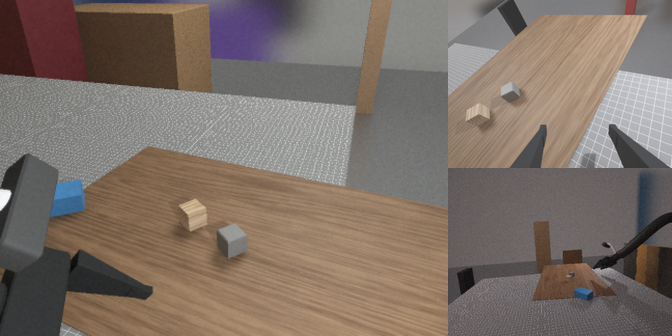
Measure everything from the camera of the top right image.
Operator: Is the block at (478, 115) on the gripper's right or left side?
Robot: Should be left.
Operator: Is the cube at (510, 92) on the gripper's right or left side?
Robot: Should be left.
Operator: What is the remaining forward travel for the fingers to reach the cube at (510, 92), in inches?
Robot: 3.9 in in the pointing direction.
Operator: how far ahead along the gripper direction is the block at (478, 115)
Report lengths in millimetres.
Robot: Close to 74 mm.
